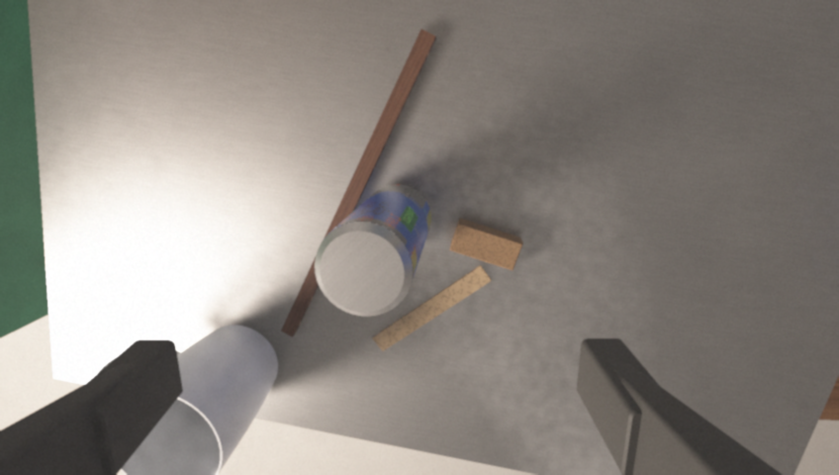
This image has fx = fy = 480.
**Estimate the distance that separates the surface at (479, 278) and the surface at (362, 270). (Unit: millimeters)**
154 mm

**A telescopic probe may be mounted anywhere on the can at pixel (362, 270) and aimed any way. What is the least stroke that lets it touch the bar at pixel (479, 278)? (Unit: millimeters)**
43 mm

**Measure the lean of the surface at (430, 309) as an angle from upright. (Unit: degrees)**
90 deg

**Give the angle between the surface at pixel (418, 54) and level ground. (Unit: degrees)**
0 deg

